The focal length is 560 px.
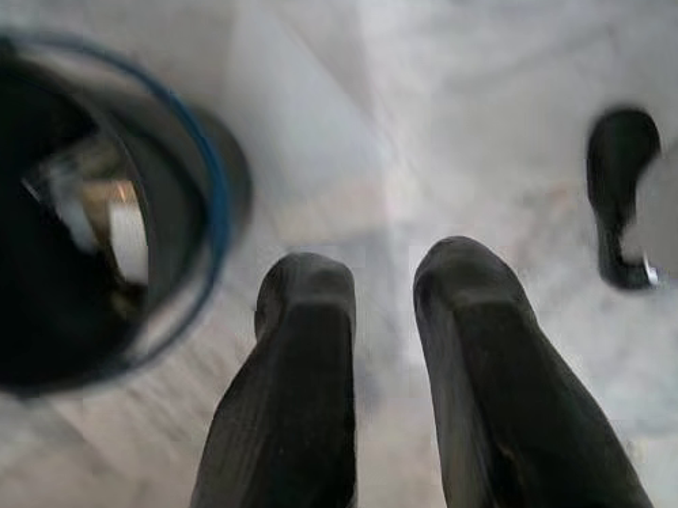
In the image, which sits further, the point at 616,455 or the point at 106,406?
the point at 106,406

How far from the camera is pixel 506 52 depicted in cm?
57.1

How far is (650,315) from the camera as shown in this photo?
0.596 m

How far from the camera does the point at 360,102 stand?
616 millimetres

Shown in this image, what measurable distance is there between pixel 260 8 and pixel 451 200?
0.996 ft

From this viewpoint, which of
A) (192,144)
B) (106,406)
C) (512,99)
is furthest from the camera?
(106,406)

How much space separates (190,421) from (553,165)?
56.5 cm

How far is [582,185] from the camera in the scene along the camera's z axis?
0.581 metres

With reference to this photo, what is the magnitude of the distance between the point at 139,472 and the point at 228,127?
51.4 centimetres

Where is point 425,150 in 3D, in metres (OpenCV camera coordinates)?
(0.096, -0.115, 0.610)

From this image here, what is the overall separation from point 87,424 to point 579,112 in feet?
2.519

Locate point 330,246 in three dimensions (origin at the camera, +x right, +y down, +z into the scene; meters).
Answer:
(-0.009, -0.009, 0.658)

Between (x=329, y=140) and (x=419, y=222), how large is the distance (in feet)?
0.453

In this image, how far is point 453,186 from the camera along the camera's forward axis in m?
0.612

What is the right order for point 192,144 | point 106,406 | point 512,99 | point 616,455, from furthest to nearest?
point 106,406, point 512,99, point 192,144, point 616,455

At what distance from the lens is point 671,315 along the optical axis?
1.942 feet

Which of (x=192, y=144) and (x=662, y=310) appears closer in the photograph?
(x=192, y=144)

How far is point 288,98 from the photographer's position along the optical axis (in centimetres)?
63.4

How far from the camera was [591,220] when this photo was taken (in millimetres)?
586

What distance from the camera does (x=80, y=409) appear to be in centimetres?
81.0

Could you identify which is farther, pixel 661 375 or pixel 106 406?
pixel 106 406

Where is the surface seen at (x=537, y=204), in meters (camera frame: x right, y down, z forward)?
(0.215, -0.054, 0.595)

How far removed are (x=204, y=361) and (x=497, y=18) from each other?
539 mm
